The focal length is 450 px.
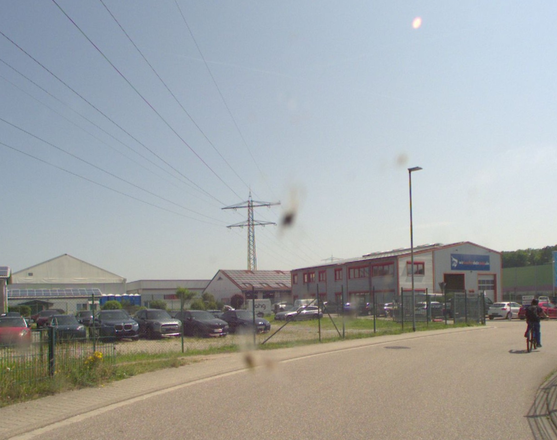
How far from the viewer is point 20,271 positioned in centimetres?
7239

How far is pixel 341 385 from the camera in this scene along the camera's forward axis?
796cm

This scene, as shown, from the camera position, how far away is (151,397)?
6.85 metres

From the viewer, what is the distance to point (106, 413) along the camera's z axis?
572 cm

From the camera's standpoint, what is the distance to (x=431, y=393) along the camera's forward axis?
285 inches

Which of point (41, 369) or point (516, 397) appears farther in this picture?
point (41, 369)

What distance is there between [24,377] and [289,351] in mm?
7673

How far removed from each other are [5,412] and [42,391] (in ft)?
3.75

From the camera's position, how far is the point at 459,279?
2680 inches

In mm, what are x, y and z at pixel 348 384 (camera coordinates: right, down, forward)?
(1313, 3021, 7990)

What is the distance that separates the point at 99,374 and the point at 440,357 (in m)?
8.85

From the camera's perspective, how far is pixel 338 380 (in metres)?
8.45

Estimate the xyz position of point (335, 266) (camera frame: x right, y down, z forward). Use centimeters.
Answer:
(776, 642, 6159)

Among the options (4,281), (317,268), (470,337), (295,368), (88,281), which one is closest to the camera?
(295,368)

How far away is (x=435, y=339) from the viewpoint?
17.0 meters

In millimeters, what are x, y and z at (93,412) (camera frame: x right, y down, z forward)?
(-2626, 2663, 5846)

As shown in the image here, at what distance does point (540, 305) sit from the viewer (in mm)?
13662

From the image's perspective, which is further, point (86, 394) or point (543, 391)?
point (543, 391)

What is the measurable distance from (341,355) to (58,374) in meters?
7.50

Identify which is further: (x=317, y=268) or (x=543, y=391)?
(x=317, y=268)

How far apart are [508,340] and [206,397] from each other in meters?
14.1

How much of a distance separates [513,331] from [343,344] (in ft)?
35.7

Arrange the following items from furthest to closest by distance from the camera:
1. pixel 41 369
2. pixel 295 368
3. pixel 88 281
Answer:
pixel 88 281 → pixel 295 368 → pixel 41 369
